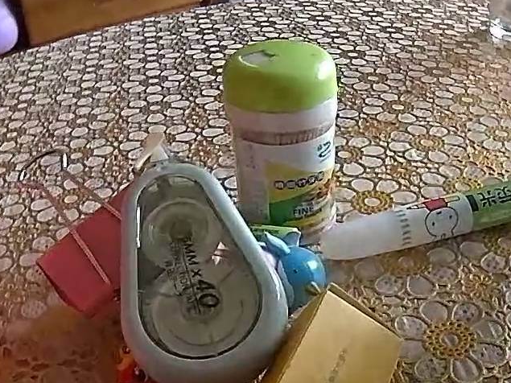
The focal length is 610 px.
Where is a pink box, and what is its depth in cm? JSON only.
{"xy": [81, 262], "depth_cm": 20.4}
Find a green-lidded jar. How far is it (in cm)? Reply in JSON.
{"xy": [286, 133], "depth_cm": 21.9}
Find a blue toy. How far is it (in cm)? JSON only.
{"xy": [298, 270], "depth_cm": 19.8}
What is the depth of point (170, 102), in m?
0.373
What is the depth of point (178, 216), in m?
0.194
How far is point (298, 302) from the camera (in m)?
0.198
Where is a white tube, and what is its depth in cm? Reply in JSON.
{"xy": [459, 214], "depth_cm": 24.0}
